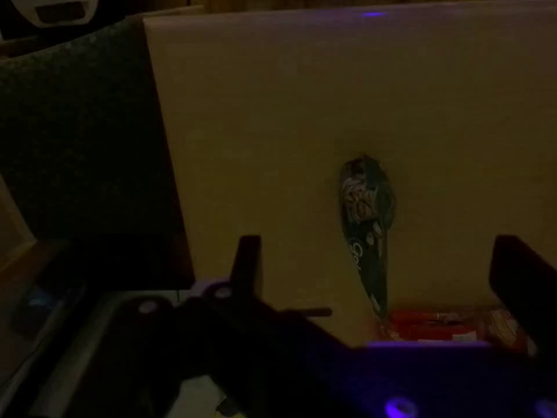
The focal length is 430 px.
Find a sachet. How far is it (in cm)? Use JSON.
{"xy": [365, 232], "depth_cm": 44.8}
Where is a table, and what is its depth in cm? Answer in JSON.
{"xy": [274, 105], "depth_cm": 50.7}
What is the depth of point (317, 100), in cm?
50.2
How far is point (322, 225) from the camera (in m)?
0.578
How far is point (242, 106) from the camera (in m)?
0.510
